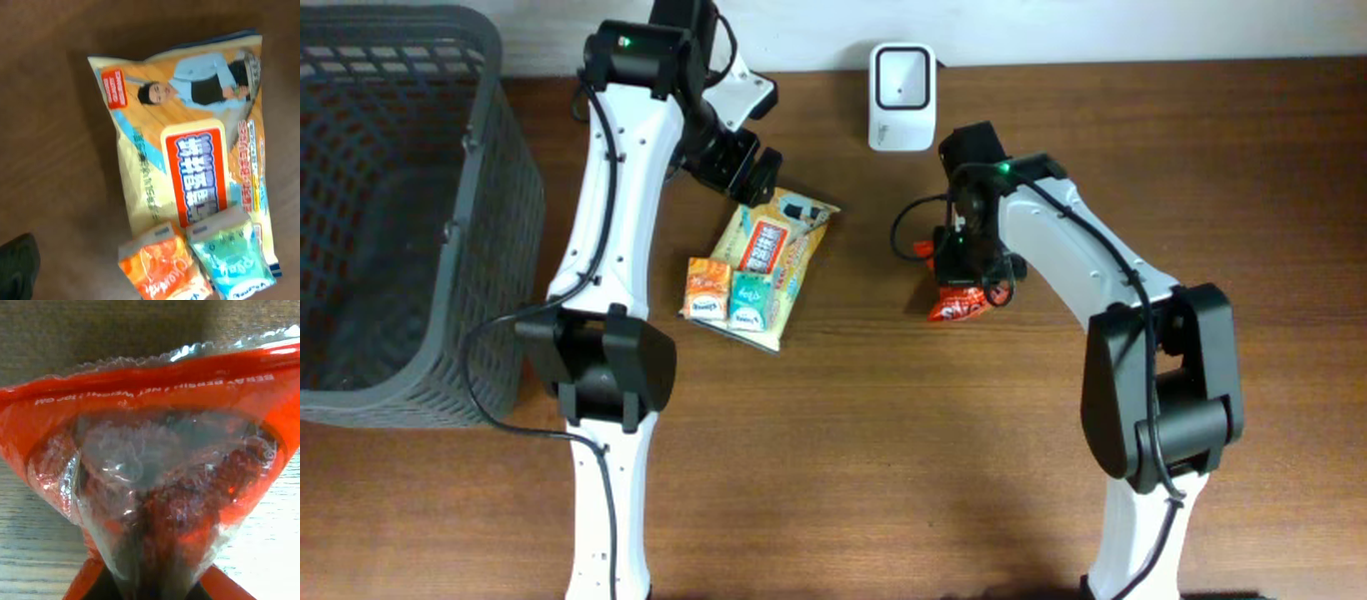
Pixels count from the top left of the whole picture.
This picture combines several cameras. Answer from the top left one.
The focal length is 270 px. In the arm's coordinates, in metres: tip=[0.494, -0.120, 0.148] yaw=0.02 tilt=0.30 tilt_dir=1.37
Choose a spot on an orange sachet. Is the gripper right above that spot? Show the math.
Orange sachet: at (159, 267)
Spot straight below the gripper: (162, 167)
Offset right in the image ≈ -0.003 m
Offset up in the image ≈ -0.078 m
Image right, in the arm's axes = (cos(yaw), sin(yaw)) = (cos(0.02), sin(0.02)) = (1.000, 0.020)
Image up, in the arm's axes = (-sin(yaw), cos(yaw)) = (-0.020, 1.000)
Move = offset right * image right + offset up * image up = -0.003 * (1.000, 0.020) + (-0.078) * (-0.020, 1.000) = (-0.001, -0.078) m
New position = tip + move = (0.494, -0.120) + (-0.001, -0.078) = (0.493, -0.198) m
Distance to move = sqrt((-0.001)^2 + (-0.078)^2) = 0.078 m
Lined up (within 0.02 m)? 0.078 >= 0.02, so no
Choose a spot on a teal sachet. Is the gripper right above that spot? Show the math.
Teal sachet: at (234, 258)
Spot straight below the gripper: (162, 167)
Offset right in the image ≈ 0.056 m
Offset up in the image ≈ -0.069 m
Image right, in the arm's axes = (cos(yaw), sin(yaw)) = (cos(0.02), sin(0.02)) = (1.000, 0.020)
Image up, in the arm's axes = (-sin(yaw), cos(yaw)) = (-0.020, 1.000)
Move = offset right * image right + offset up * image up = 0.056 * (1.000, 0.020) + (-0.069) * (-0.020, 1.000) = (0.057, -0.068) m
New position = tip + move = (0.494, -0.120) + (0.057, -0.068) = (0.551, -0.188) m
Distance to move = sqrt(0.057^2 + (-0.068)^2) = 0.089 m
Lined up (within 0.02 m)? 0.089 >= 0.02, so no
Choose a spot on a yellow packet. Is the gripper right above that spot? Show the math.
Yellow packet: at (181, 125)
Spot straight below the gripper: (162, 167)
Offset right in the image ≈ 0.014 m
Offset up in the image ≈ 0.034 m
Image right, in the arm's axes = (cos(yaw), sin(yaw)) = (cos(0.02), sin(0.02)) = (1.000, 0.020)
Image up, in the arm's axes = (-sin(yaw), cos(yaw)) = (-0.020, 1.000)
Move = offset right * image right + offset up * image up = 0.014 * (1.000, 0.020) + 0.034 * (-0.020, 1.000) = (0.013, 0.034) m
New position = tip + move = (0.494, -0.120) + (0.013, 0.034) = (0.507, -0.086) m
Distance to move = sqrt(0.013^2 + 0.034^2) = 0.036 m
Lined up (within 0.02 m)? 0.036 >= 0.02, so no
